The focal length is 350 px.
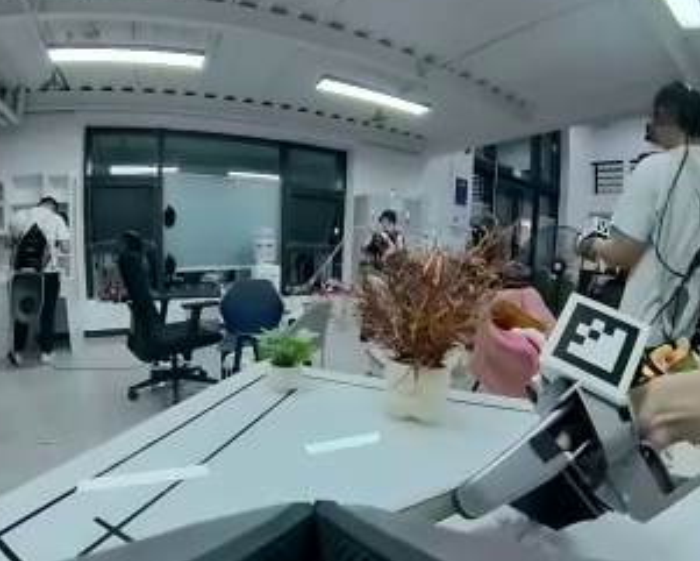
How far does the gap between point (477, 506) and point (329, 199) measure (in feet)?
16.84

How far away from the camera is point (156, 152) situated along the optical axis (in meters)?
3.93

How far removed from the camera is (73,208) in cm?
317.2

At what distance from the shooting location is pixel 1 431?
1346 millimetres

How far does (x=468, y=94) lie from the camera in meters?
3.45

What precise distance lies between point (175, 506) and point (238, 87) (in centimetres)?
437.0

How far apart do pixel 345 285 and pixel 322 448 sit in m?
4.57

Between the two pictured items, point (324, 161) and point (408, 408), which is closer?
point (408, 408)

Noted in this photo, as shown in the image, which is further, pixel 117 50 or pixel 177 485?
pixel 117 50

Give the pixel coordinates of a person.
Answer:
(680,245)

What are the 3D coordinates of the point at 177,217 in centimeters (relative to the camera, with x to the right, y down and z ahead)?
(-216.5, -85.1, 415.7)

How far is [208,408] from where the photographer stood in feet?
1.44

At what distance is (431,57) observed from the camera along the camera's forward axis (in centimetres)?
305.7

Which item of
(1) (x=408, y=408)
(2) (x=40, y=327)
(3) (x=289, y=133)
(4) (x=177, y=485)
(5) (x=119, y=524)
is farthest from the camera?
(3) (x=289, y=133)

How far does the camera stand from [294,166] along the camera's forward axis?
15.929ft

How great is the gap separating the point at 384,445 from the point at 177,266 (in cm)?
445.1

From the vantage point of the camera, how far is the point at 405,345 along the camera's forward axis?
43.6 centimetres

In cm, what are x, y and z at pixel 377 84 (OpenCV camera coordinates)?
(33.6, -216.6, 372.9)
